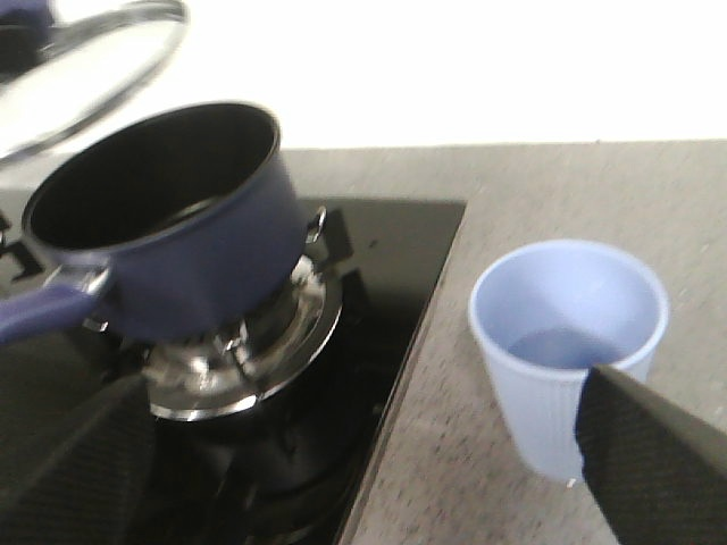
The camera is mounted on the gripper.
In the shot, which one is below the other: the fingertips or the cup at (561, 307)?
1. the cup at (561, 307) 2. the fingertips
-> 2
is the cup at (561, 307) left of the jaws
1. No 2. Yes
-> 1
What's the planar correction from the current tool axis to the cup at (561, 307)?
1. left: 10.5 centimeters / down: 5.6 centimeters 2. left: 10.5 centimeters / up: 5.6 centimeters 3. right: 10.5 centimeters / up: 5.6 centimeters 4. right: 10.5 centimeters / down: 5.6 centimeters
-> 4
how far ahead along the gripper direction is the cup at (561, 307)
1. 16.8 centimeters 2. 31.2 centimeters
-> 1
